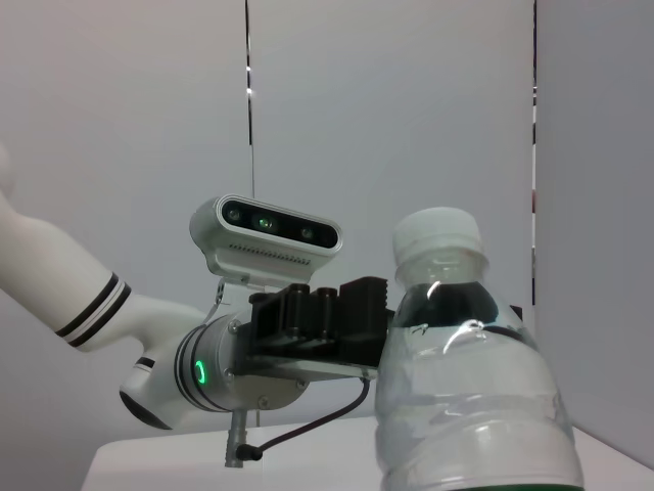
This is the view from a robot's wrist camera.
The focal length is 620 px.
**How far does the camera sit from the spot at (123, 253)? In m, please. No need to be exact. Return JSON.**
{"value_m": 0.80}

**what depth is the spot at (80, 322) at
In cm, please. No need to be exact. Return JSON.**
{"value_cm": 46}

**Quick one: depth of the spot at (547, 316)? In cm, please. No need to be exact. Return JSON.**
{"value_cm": 85}

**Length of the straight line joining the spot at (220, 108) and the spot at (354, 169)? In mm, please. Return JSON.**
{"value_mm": 194}

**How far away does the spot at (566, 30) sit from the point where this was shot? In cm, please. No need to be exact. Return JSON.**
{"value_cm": 80}

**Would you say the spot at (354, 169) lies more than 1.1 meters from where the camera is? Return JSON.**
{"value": false}

